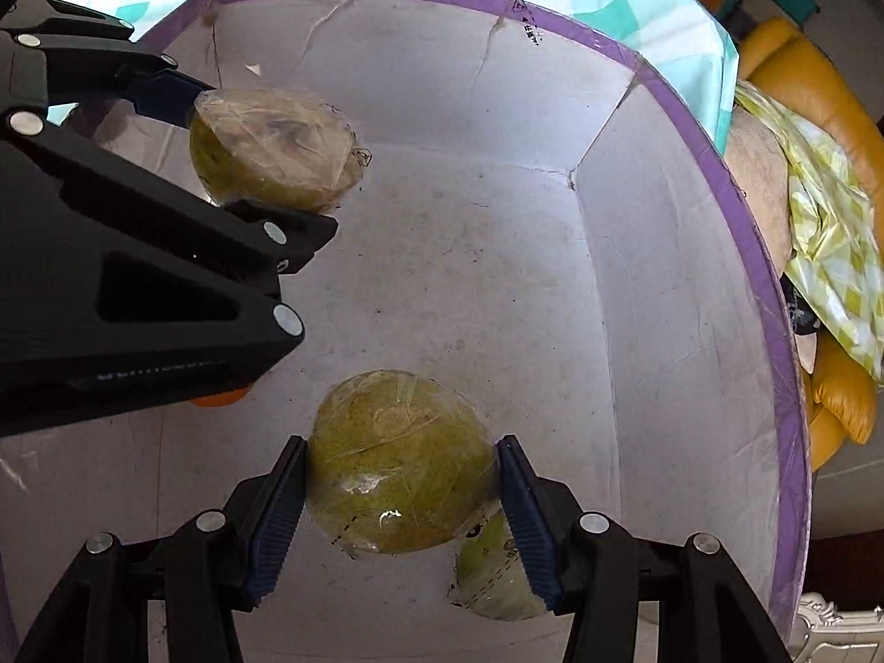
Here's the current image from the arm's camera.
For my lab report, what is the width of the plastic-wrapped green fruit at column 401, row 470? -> The plastic-wrapped green fruit at column 401, row 470: about 5.1 centimetres.
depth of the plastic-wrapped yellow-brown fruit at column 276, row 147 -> I'd estimate 10.6 centimetres.
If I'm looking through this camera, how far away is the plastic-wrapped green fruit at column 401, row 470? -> About 9.6 centimetres from the camera.
